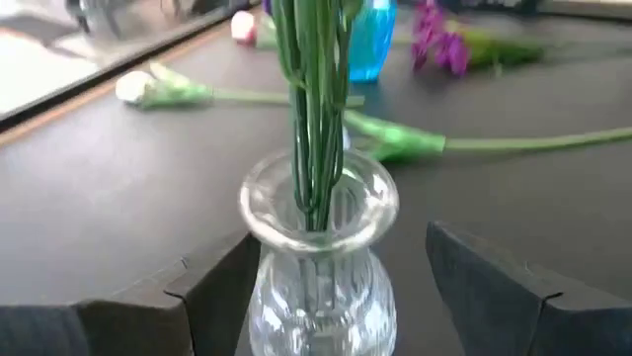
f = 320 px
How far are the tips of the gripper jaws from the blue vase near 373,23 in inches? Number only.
13.5
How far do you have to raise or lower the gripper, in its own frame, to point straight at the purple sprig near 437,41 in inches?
up: 3.4
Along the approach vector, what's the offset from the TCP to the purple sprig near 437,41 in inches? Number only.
14.5
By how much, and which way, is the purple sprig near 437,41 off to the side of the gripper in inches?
right: 5.8
